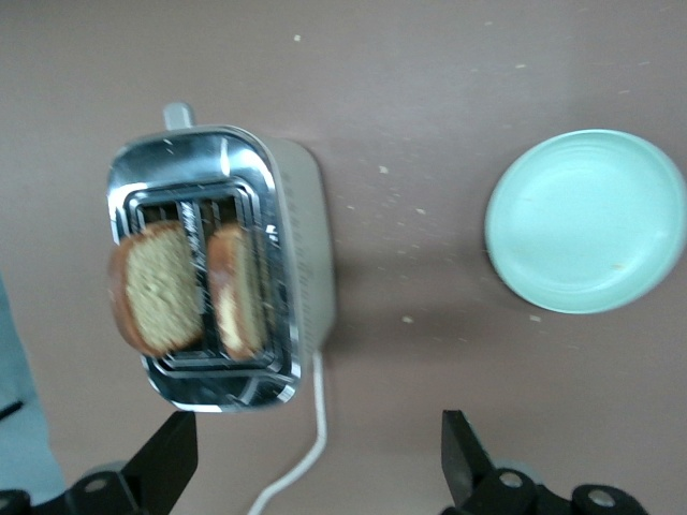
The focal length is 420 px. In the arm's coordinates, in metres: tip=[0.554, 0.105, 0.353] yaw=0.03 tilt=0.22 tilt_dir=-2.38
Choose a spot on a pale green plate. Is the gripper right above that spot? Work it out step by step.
Pale green plate: pixel (588, 220)
Going straight down, the gripper lands at: (385, 245)
Offset right in the picture ≈ 0.227 m
Offset up in the picture ≈ 0.032 m
Picture right, in the arm's axes = (cos(yaw), sin(yaw)) = (cos(0.03), sin(0.03)) = (1.000, 0.030)
Picture up, in the arm's axes = (-sin(yaw), cos(yaw)) = (-0.030, 1.000)
Move = offset right · picture right + offset up · picture up = 0.227 · (1.000, 0.030) + 0.032 · (-0.030, 1.000) = (0.226, 0.039) m
Target = tip + move = (0.554, 0.105) + (0.226, 0.039) = (0.780, 0.144) m
Distance to move = √(0.226² + 0.039²) = 0.229 m
Lined up (within 0.02 m)? 0.229 ≥ 0.02, so no
